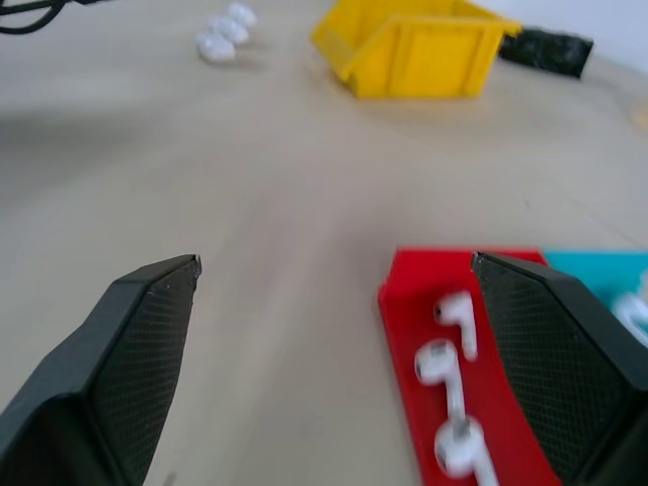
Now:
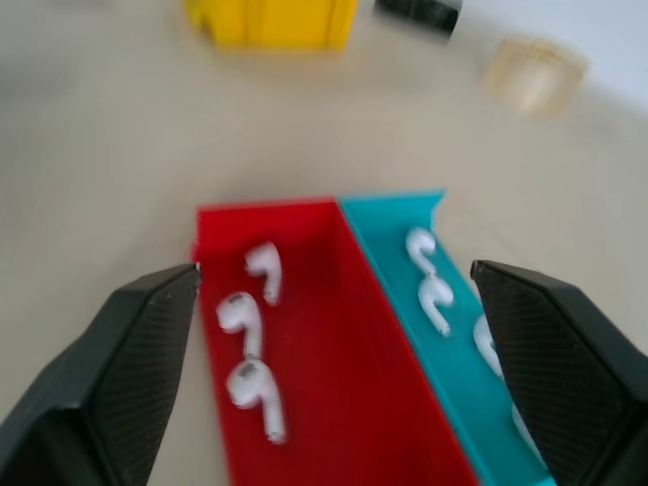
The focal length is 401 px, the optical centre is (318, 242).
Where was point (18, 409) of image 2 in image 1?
on the gripper
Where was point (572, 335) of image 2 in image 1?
on the gripper
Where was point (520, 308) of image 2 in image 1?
on the gripper
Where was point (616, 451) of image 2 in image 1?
on the gripper
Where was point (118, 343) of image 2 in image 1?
on the gripper
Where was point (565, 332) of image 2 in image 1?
on the gripper
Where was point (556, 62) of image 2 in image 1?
out of view
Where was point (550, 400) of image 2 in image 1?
on the gripper
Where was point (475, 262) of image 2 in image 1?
on the gripper
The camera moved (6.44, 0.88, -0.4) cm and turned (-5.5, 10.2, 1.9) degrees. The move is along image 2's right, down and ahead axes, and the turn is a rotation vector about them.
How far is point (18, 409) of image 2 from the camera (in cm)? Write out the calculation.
In image 1: it moves with the camera, so can't triangulate
Depth ~ 5.5 cm
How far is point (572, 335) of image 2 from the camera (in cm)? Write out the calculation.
In image 1: it moves with the camera, so can't triangulate
Depth ~ 6.6 cm
